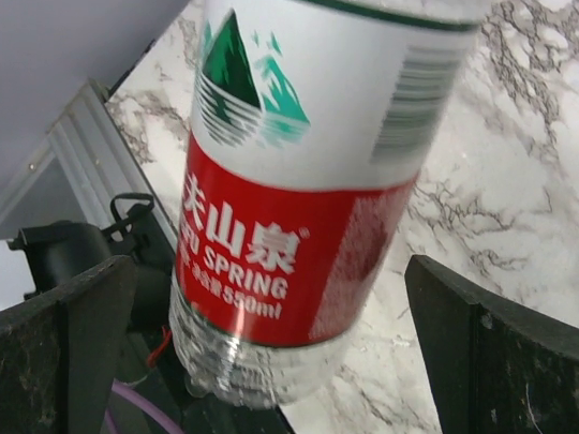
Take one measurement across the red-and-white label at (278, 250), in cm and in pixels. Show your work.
Actual size ≈ 5.5 cm
Edges: (179, 231), (377, 269)
Size in pixels = √((377 − 179)² + (269 − 231)²) = 202 px
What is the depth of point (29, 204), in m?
0.581
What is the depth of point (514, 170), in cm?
32.0
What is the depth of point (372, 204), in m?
0.108
